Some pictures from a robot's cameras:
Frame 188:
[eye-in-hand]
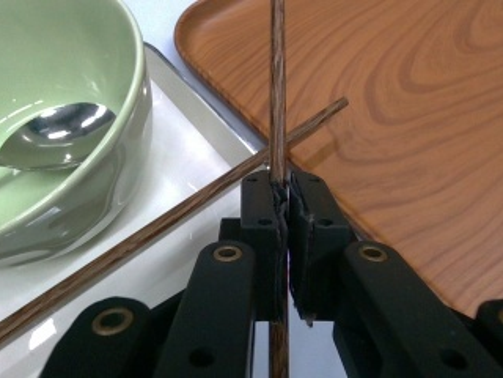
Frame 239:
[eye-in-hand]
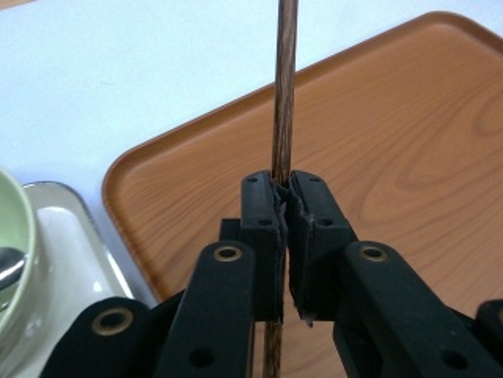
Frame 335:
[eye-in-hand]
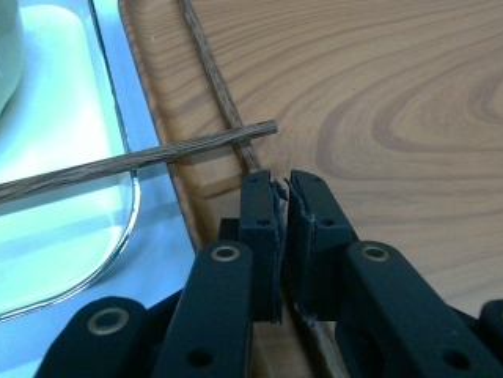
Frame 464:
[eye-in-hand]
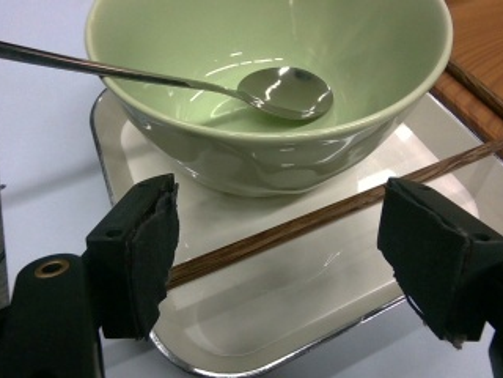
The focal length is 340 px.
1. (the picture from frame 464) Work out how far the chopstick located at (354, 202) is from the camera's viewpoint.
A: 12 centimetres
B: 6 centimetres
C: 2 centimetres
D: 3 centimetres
A
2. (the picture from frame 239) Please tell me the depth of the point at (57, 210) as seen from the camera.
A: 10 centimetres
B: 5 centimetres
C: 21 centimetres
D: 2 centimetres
C
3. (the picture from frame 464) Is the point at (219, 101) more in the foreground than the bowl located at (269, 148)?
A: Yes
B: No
B
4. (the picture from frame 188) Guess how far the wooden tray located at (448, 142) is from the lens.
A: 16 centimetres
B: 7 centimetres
A
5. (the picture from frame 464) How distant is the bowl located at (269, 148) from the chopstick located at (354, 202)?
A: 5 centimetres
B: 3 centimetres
A
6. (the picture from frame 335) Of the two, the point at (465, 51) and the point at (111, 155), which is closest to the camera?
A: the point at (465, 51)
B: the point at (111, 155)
B
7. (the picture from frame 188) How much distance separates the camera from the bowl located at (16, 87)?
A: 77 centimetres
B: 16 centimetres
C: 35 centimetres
B
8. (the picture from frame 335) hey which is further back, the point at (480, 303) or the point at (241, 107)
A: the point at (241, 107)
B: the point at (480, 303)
A
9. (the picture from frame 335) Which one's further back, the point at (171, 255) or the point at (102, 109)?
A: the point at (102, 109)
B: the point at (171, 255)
A
